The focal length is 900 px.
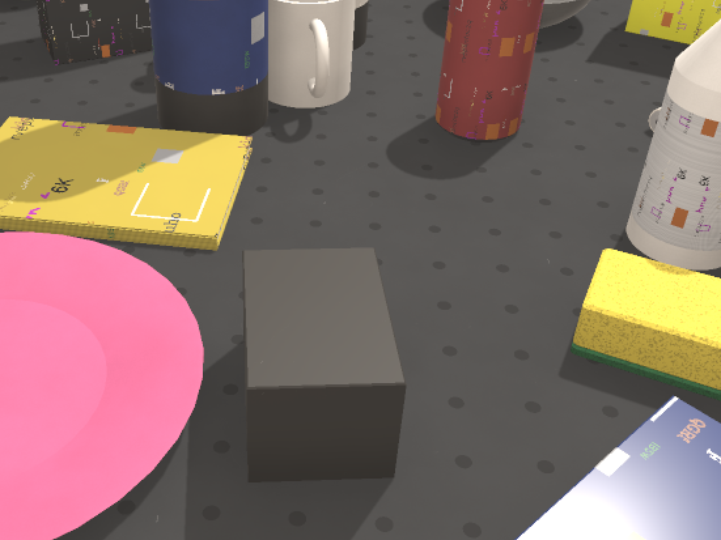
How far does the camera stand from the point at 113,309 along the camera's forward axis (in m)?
0.500

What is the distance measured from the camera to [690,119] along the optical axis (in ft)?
1.746

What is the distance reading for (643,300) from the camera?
0.497 metres

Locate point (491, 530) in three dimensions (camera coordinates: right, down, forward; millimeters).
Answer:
(58, 117, 414)

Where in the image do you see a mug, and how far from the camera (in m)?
(309, 37), 0.689 m

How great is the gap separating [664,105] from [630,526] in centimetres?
29.1

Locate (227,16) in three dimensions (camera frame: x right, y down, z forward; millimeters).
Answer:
(-93, -177, 617)

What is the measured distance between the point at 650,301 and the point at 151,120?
0.399 meters

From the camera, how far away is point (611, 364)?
1.654 feet

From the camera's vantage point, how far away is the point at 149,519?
15.84 inches

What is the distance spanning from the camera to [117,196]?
58.9 centimetres

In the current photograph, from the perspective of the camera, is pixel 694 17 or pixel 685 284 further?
pixel 694 17

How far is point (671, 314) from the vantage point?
0.489 meters

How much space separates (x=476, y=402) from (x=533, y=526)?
13.1cm

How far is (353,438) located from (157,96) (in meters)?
0.372

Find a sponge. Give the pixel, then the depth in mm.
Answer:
[678,327], 480 mm

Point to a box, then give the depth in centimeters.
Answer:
[319, 366], 39.8 centimeters

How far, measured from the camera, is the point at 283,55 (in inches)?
27.61
